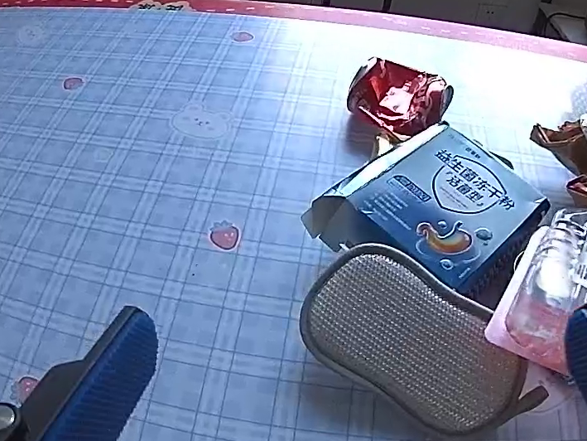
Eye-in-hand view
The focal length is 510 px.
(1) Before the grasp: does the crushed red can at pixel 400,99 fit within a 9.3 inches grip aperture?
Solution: yes
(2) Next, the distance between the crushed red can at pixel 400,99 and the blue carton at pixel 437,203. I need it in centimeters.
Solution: about 15.7 centimeters
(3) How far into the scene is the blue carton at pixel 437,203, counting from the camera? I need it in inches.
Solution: about 15.8 inches
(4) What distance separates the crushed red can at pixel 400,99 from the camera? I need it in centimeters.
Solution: about 52.2 centimeters
